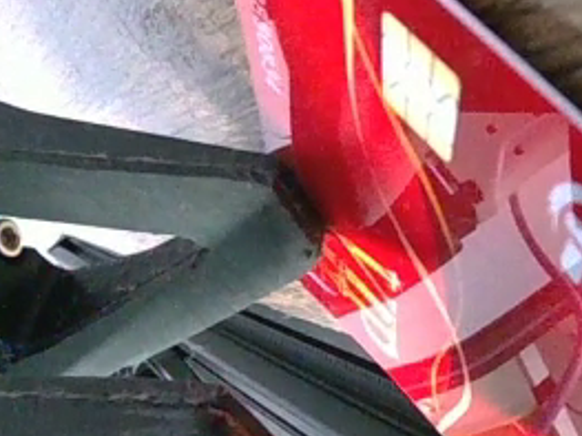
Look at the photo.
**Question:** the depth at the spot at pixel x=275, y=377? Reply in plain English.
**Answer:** In camera coordinates, the spot at pixel x=275, y=377 has a depth of 24.6cm.

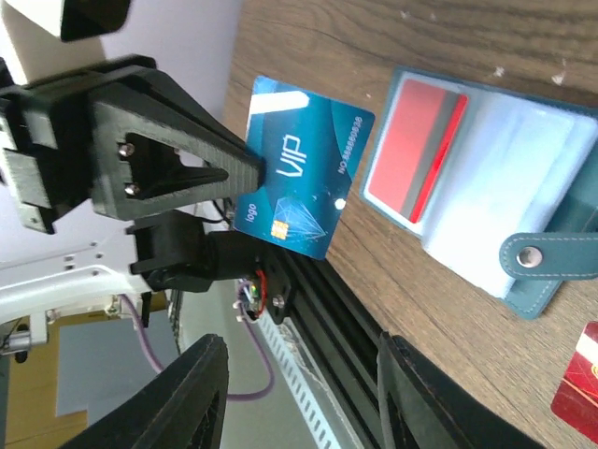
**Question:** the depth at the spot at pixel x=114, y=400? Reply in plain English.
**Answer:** In camera coordinates, the spot at pixel x=114, y=400 has a depth of 323.9cm.

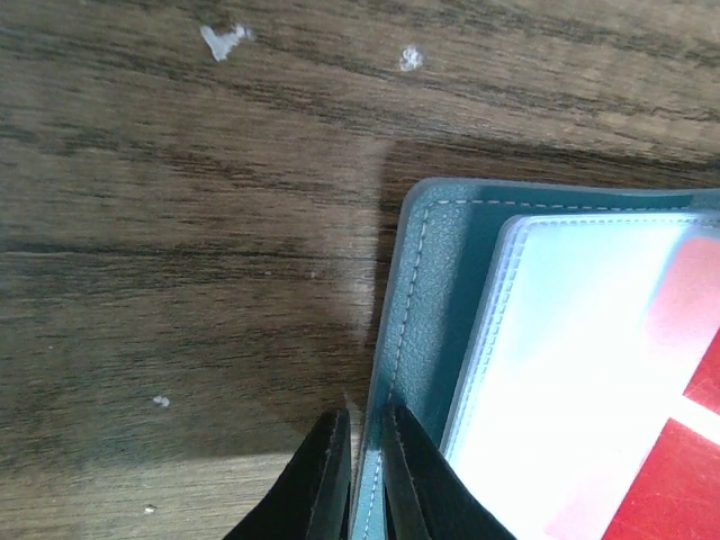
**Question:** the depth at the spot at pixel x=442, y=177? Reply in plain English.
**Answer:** In camera coordinates, the spot at pixel x=442, y=177 has a depth of 7.6cm.

